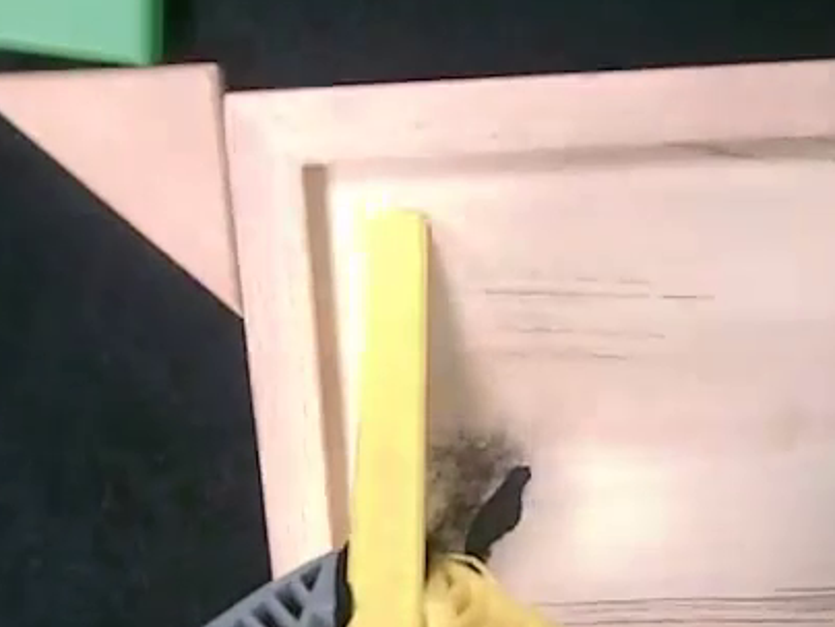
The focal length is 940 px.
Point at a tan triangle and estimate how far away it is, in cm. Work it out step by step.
Position in the image: (143, 152)
Opposite edges: (100, 197), (213, 65)
Apparent size = √((213 − 100)² + (197 − 65)²) = 174 px
True size ≈ 2.4 cm
Depth = focal length × true size / apparent size = 940 × 2.4 / 174 = 13.0 cm
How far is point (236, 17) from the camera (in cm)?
12.8
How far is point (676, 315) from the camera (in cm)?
14.0
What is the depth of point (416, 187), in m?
0.133
